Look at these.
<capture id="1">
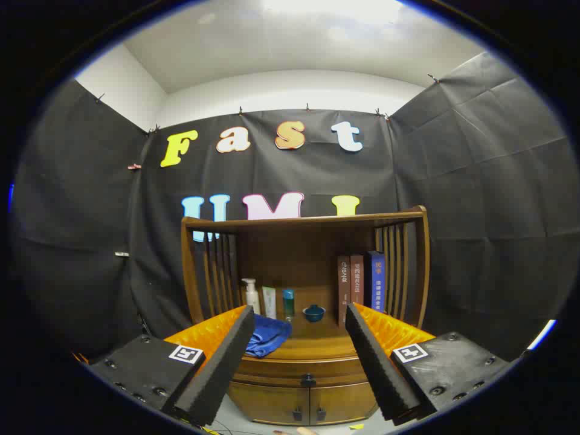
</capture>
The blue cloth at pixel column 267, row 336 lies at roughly 39.1 centimeters from the camera.
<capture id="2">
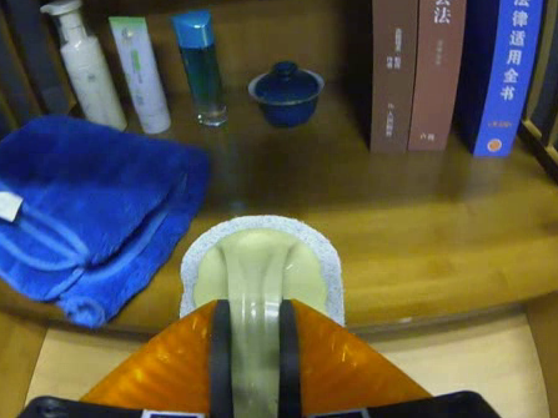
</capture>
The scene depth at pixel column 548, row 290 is 24.0 centimeters.
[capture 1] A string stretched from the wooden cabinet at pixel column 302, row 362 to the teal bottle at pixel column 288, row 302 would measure 28.4 centimeters.
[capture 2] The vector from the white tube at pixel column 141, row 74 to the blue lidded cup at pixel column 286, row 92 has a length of 15.7 centimeters.
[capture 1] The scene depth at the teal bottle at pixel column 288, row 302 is 60.2 centimeters.
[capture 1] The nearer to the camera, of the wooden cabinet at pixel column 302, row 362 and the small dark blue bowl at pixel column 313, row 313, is the wooden cabinet.
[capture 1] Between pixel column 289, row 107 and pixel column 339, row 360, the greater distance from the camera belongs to pixel column 289, row 107.
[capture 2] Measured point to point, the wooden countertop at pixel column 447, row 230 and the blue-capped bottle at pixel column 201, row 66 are 29.2 centimeters apart.
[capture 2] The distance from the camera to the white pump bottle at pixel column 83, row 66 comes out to 37.5 centimeters.
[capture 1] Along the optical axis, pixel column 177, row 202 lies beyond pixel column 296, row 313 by 43.5 centimeters.
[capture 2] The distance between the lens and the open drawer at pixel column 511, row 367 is 29.1 centimeters.
